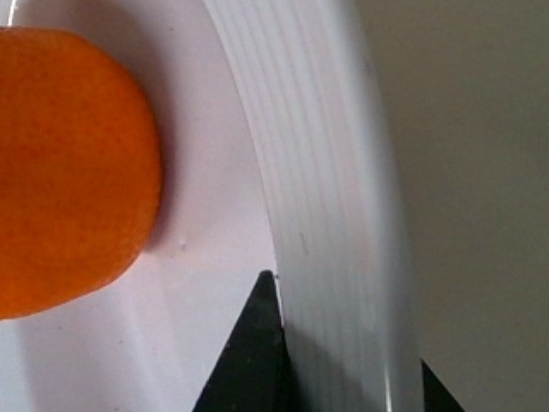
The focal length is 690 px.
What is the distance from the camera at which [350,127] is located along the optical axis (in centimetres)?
6.2

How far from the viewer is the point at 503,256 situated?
0.109m

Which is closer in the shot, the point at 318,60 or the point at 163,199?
the point at 318,60

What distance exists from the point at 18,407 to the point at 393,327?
0.615ft

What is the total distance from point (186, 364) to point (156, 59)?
0.259 feet

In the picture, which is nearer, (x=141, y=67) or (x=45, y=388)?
(x=141, y=67)

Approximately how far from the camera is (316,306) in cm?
7.3

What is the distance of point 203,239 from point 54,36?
2.26 inches

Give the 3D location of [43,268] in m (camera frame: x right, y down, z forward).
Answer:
(-0.048, 0.013, 0.140)

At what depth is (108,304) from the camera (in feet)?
0.670

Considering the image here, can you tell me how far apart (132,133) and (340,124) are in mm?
93

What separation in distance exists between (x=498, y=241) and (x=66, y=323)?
14.5 cm

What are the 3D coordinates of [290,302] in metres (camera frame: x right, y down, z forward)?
(0.002, 0.011, 0.079)

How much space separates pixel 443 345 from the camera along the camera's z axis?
121mm

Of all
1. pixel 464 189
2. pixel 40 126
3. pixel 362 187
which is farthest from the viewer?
pixel 40 126

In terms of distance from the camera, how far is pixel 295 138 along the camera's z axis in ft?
0.234

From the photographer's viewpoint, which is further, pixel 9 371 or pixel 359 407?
pixel 9 371

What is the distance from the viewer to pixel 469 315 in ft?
0.381

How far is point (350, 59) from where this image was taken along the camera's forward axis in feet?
0.201

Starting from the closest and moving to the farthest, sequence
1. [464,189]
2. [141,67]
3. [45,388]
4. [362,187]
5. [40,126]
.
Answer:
[362,187] < [464,189] < [40,126] < [141,67] < [45,388]

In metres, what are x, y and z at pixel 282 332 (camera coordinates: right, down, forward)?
(0.001, 0.015, 0.086)

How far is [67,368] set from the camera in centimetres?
20.9

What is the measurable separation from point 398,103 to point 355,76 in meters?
0.059
